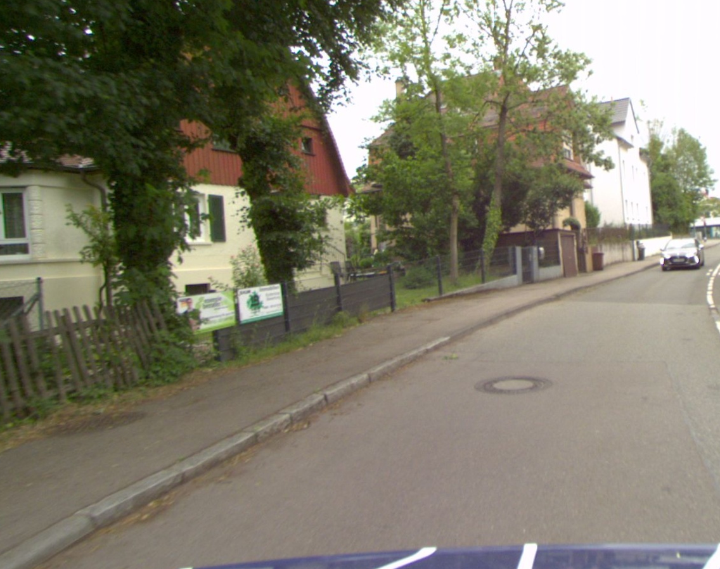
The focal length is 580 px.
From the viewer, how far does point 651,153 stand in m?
51.2

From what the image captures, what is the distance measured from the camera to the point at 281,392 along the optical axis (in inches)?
278

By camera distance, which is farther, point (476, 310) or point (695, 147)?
point (695, 147)

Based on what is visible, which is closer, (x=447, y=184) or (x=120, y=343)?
(x=120, y=343)

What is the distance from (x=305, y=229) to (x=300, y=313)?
188 centimetres

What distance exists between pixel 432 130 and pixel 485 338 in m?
10.8

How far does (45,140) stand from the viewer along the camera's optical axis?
560 cm

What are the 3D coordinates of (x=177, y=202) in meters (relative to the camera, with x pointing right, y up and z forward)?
(-2.13, 1.06, 8.31)

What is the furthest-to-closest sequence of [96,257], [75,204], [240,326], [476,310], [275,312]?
[75,204] > [96,257] > [476,310] > [275,312] > [240,326]

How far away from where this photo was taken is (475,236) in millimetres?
22781

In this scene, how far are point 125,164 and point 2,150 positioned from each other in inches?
41.9

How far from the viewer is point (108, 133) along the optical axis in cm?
613

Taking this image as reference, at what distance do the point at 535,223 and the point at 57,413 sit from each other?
63.2 ft

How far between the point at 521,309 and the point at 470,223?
7.95 m

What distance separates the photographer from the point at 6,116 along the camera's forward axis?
5.54 meters

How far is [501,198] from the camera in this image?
21654 mm

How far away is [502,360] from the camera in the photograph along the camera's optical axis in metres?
8.11

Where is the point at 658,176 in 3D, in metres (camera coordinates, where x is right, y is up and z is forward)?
(28.91, 10.47, 50.27)

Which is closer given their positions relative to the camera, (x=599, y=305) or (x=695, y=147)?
(x=599, y=305)

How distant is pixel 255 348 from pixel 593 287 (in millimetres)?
13260

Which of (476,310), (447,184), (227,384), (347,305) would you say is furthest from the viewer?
(447,184)

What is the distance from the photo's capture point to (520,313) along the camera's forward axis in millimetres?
12535

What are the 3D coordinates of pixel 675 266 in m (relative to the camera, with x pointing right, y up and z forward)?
(14.30, 0.75, 23.56)
